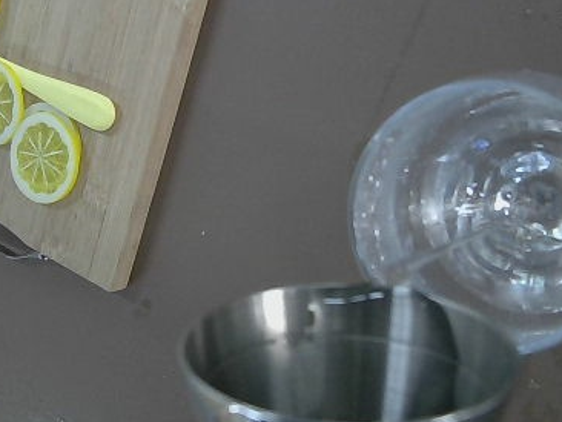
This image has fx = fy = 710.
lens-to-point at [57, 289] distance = 49.0 cm.
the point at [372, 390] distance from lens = 20.3 cm.
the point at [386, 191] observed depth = 18.3 cm.
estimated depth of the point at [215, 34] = 41.8 cm.
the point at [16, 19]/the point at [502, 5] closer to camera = The point at [502, 5].
